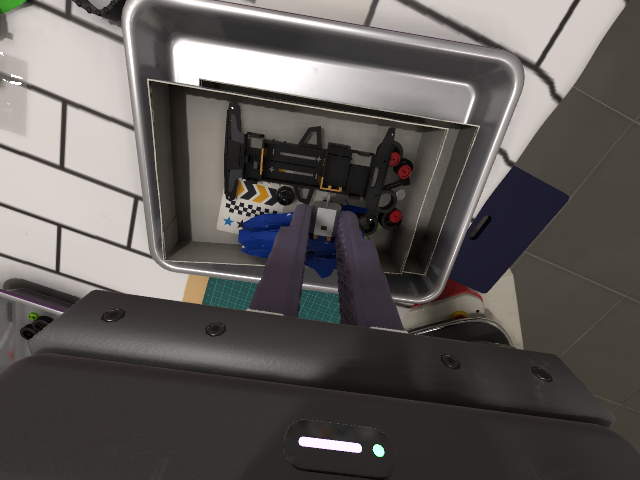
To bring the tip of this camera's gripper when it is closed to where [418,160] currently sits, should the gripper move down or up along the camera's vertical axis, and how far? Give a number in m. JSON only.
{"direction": "up", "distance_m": 0.065}

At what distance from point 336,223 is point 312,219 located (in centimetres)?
1.7

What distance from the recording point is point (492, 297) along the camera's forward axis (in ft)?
2.55

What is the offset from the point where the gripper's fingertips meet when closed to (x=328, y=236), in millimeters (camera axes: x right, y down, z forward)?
(3, 9, -5)

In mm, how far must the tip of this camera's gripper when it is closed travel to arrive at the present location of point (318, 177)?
72

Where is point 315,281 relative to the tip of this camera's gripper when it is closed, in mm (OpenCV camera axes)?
(-8, 57, 111)

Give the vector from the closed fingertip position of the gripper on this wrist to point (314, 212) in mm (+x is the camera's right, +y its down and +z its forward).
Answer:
(-7, -7, -10)

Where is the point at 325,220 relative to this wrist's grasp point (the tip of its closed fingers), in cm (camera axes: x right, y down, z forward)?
(0.1, -0.1, -1.0)

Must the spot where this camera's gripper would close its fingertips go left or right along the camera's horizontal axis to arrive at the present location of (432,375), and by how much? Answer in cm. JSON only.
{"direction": "right", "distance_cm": 2.3}

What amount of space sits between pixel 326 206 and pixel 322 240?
2.4 cm

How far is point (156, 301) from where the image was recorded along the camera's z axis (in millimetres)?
76

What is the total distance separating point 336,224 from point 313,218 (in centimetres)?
1.6

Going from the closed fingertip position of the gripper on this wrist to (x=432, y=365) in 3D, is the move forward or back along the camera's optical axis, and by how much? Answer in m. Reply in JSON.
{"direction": "back", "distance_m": 0.137}

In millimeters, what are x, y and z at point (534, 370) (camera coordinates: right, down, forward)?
(55, 33, 75)

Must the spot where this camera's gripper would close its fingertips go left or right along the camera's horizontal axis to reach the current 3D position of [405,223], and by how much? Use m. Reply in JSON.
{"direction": "right", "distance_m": 0.084}

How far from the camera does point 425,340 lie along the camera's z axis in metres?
0.08

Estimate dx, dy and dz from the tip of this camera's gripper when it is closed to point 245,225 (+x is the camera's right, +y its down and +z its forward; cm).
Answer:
(-7.6, -0.3, 8.0)

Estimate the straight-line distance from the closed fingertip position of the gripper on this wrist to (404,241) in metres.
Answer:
0.12

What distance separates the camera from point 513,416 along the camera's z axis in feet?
0.20

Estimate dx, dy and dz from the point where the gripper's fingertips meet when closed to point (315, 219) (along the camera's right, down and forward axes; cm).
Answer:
(-0.6, -0.2, -1.0)
